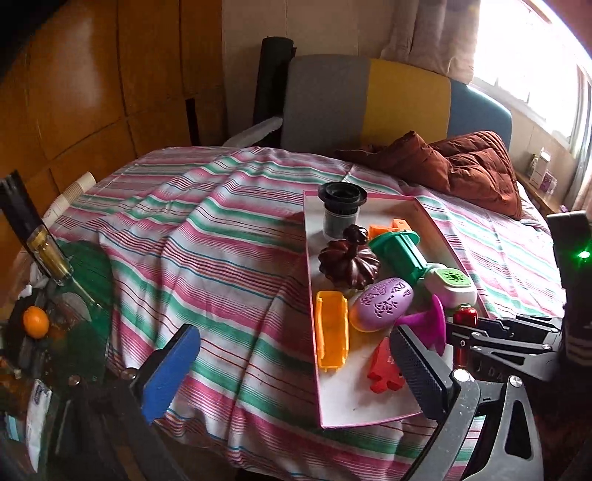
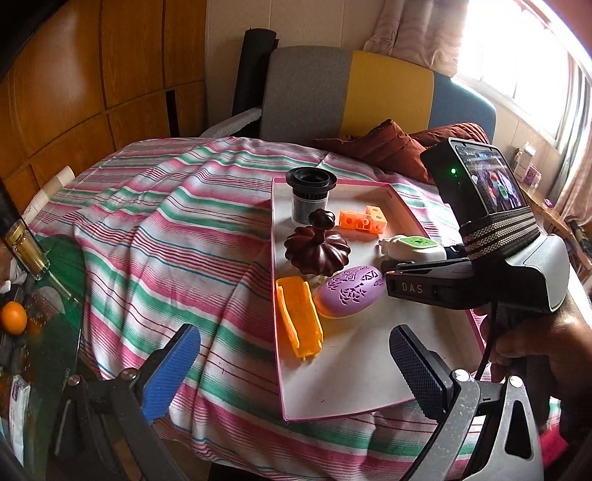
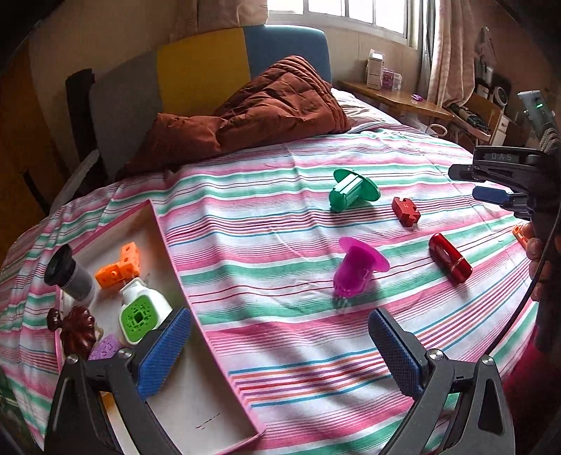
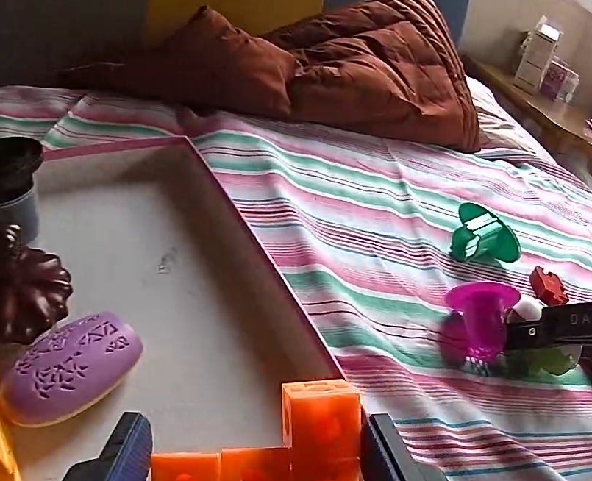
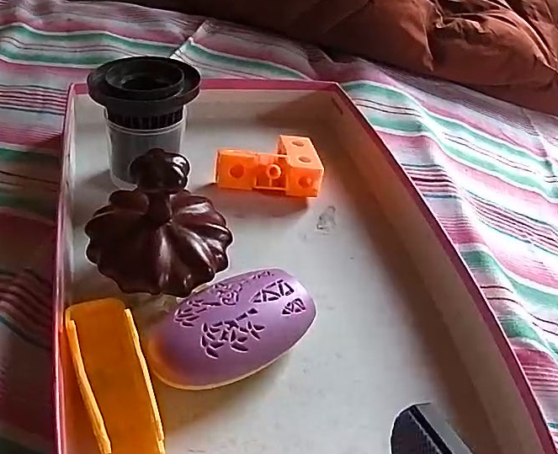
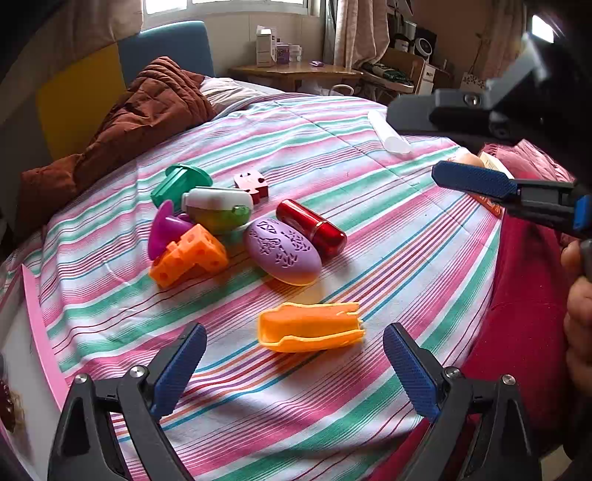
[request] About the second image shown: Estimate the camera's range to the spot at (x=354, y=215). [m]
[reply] 0.268
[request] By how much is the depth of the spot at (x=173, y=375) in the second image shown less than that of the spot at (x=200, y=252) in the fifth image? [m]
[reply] 0.135
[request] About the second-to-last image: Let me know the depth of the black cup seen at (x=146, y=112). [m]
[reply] 0.241
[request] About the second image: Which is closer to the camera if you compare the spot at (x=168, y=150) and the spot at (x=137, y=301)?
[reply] spot at (x=137, y=301)
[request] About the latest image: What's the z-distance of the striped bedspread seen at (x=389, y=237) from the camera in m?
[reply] 0.213
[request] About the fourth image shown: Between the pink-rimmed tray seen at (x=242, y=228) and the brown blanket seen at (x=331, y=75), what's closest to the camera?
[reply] pink-rimmed tray
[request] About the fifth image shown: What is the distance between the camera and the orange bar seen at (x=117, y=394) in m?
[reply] 0.174
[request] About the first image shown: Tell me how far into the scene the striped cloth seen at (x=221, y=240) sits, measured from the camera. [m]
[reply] 0.296
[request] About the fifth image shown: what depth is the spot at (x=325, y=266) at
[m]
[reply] 0.267
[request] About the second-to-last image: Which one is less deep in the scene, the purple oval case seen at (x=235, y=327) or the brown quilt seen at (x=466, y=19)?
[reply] purple oval case
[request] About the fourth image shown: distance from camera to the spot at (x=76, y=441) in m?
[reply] 0.171
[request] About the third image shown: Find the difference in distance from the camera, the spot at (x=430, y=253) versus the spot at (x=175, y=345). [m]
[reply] 0.132
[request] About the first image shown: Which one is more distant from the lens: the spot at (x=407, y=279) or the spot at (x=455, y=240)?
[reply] spot at (x=455, y=240)
